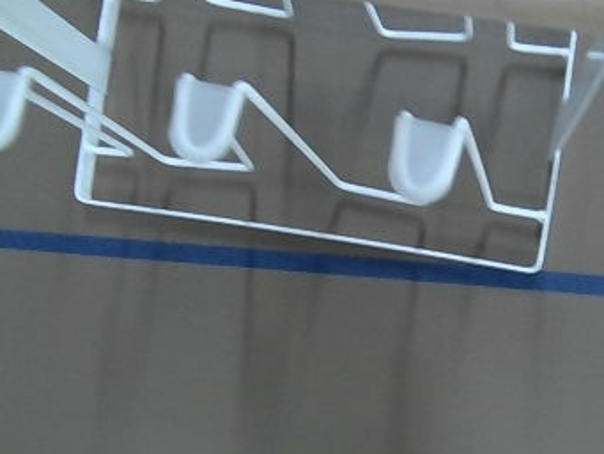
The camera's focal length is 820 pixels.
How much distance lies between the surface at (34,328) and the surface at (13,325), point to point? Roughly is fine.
0.01 metres

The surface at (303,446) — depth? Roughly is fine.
0.39 metres

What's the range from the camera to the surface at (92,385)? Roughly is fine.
0.42 metres

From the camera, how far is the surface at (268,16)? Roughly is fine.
0.42 metres

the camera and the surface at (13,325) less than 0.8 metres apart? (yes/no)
yes

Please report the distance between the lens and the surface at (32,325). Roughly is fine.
0.43 metres

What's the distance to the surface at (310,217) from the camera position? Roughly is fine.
0.40 metres

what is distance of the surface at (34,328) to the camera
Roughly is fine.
0.43 metres

